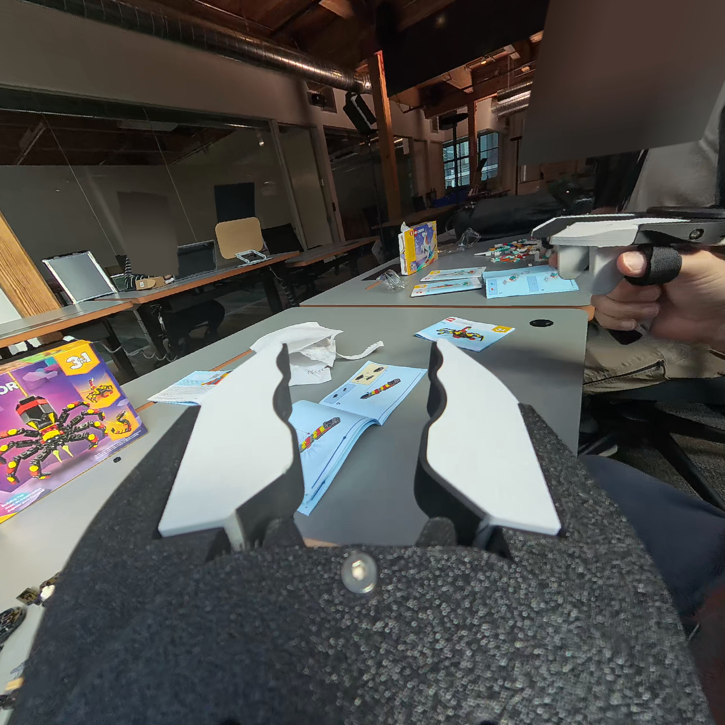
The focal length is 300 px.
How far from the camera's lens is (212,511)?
0.062 m

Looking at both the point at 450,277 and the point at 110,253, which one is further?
the point at 110,253

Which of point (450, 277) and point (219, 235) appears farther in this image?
point (219, 235)

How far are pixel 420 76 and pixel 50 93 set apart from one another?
4160 mm

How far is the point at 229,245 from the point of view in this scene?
2106 mm

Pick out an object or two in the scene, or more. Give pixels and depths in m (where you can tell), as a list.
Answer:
- open blue instruction booklet (353, 412)
- grey table (529, 372): 0.388 m

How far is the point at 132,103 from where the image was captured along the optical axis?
3.238 metres

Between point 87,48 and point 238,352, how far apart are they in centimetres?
438.7

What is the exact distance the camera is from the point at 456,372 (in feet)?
0.338

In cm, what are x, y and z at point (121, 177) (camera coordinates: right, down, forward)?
(-255.7, -196.4, 322.6)

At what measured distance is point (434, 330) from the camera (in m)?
0.566

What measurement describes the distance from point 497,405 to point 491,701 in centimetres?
6.4

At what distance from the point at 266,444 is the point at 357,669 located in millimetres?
47

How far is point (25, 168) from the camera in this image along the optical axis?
2.678m

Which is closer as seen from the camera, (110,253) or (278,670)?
(278,670)

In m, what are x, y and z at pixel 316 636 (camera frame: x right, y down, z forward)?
(-0.006, 0.038, 0.043)

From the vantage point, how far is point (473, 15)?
3622mm

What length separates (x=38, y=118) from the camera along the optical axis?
2.710 m
